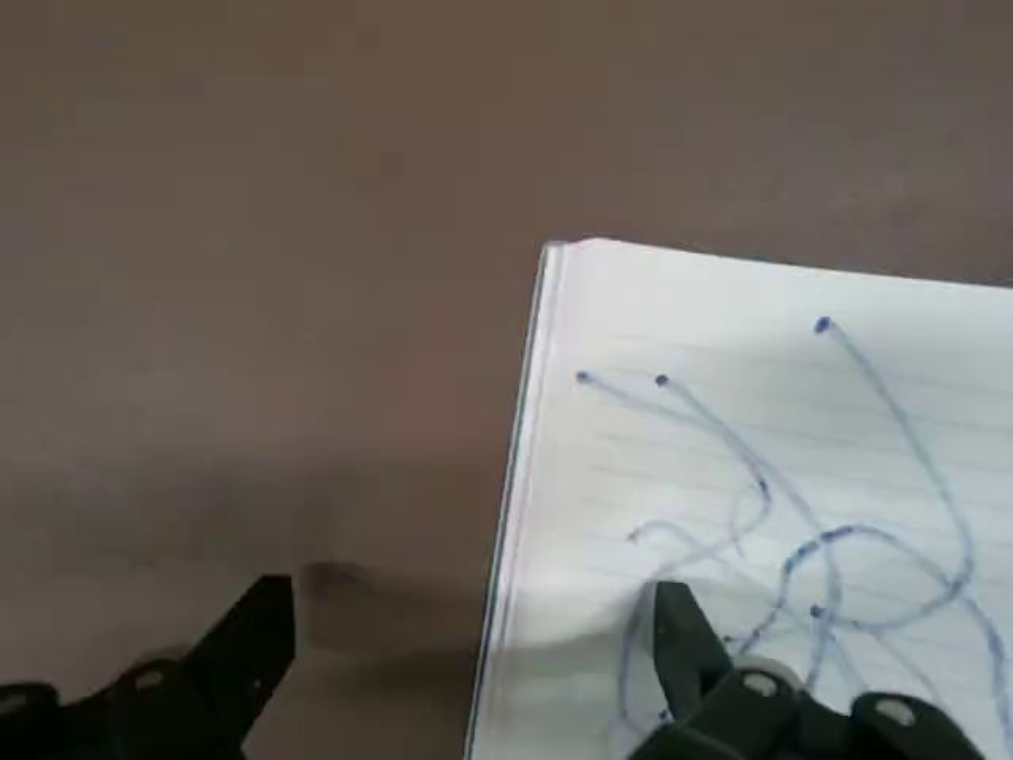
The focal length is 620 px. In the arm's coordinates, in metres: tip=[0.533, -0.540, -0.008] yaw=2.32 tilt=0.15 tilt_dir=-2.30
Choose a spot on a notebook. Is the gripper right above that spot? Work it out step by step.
Notebook: pixel (782, 439)
Going straight down, the gripper lands at: (476, 587)
Gap right in the picture: about 0.072 m
Gap up in the picture: about 0.039 m
Picture right, in the arm's axes = (cos(yaw), sin(yaw)) = (cos(2.32), sin(2.32)) = (-0.681, 0.732)
Picture up, in the arm's axes = (-sin(yaw), cos(yaw)) = (-0.732, -0.681)
Move = gap right * picture right + gap up * picture up = 0.072 * (-0.681, 0.732) + 0.039 * (-0.732, -0.681) = (-0.078, 0.026) m
Goal = tip + move = (0.533, -0.540) + (-0.078, 0.026) = (0.455, -0.514) m
Distance to move = sqrt((-0.078)^2 + 0.026^2) = 0.082 m
Lined up (within 0.02 m)? 0.082 >= 0.02, so no
